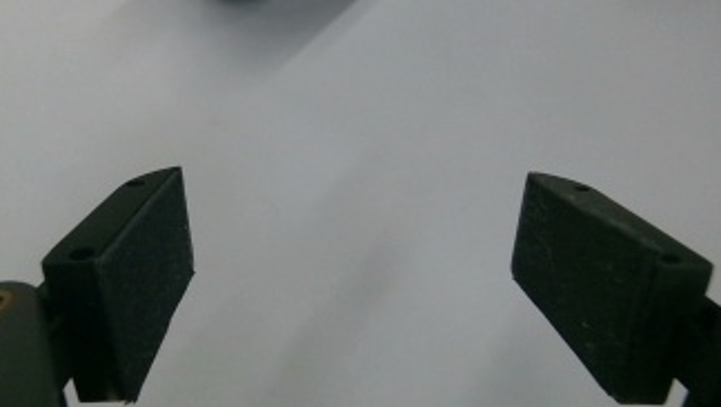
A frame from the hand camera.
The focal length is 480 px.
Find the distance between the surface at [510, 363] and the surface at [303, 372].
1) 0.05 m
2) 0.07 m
2)
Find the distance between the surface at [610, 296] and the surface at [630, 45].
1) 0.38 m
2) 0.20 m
2)
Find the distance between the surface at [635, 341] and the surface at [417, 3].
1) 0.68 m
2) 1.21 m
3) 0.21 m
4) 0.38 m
3)
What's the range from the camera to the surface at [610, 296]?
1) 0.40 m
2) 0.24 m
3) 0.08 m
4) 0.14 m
3)
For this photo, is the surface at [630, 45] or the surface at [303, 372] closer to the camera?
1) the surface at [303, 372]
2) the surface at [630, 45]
1)
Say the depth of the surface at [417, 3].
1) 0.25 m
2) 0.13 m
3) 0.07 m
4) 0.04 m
1)
